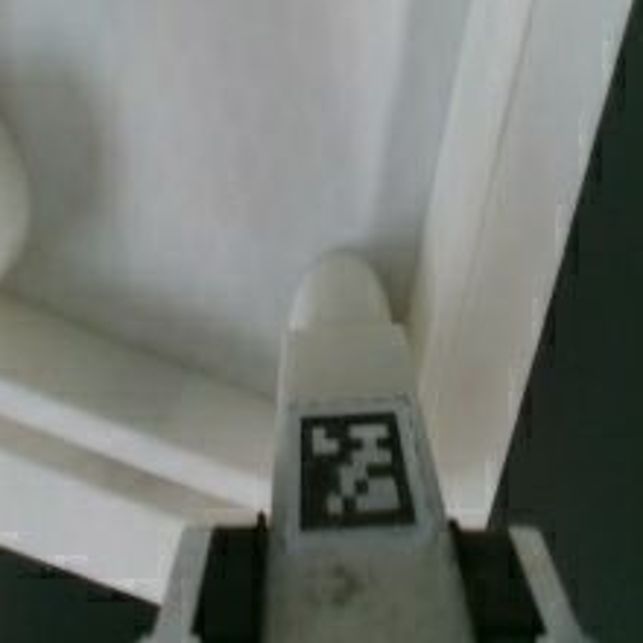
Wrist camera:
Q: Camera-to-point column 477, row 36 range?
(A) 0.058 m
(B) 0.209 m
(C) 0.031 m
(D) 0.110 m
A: (D) 0.110 m
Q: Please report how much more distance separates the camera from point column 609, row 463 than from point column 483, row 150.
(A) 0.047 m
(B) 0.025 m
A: (A) 0.047 m
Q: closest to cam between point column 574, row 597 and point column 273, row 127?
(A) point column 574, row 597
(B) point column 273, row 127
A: (B) point column 273, row 127
